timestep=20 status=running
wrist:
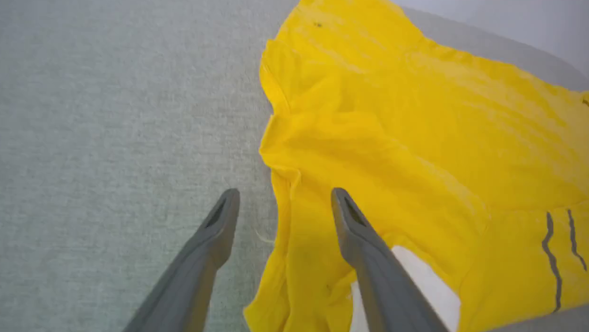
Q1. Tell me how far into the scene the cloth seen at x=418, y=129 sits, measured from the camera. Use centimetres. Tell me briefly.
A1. 18.4 centimetres.

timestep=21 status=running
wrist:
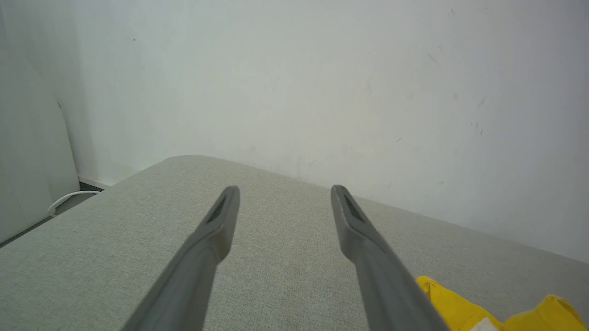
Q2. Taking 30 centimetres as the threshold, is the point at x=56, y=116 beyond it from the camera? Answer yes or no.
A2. Yes.

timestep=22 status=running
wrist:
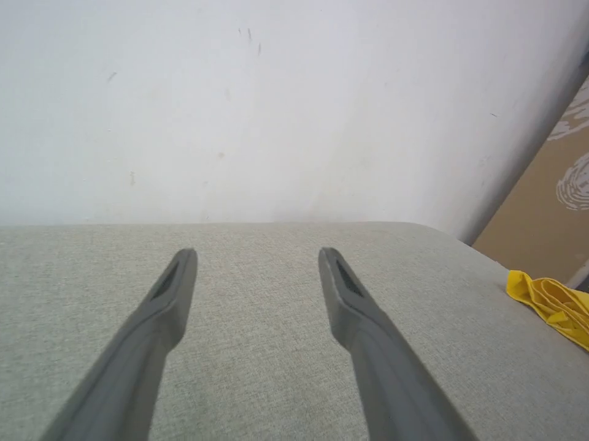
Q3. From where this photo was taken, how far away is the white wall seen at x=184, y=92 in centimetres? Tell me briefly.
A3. About 37.1 centimetres from the camera.

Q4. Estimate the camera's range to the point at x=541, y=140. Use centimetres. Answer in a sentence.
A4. I'd estimate 94.8 centimetres.

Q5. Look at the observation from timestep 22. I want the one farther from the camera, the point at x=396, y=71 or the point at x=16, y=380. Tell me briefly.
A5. The point at x=396, y=71, by depth.

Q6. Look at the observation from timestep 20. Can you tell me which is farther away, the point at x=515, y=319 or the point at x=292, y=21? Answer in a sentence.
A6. The point at x=292, y=21 is further away.

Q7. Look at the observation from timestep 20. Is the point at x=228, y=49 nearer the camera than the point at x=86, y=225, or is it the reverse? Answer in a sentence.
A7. The point at x=86, y=225 sits closer.

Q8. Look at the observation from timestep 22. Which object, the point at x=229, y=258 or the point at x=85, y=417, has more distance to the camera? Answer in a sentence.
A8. I'd go with the point at x=229, y=258.

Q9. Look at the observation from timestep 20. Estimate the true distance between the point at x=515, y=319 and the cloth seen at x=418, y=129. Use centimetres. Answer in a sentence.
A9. It's about 13.9 centimetres.

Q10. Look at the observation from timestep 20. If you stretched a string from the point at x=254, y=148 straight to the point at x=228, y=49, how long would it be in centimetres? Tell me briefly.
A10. Around 9.6 centimetres.

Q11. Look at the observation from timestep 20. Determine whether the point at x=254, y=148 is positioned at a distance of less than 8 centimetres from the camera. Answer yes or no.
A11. No.

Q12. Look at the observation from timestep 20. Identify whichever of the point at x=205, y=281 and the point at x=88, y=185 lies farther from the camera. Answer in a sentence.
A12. The point at x=88, y=185 is more distant.

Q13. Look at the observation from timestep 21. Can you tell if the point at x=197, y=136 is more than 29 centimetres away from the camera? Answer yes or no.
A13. Yes.

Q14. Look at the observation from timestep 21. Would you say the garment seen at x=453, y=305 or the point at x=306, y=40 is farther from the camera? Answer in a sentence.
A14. I'd go with the point at x=306, y=40.

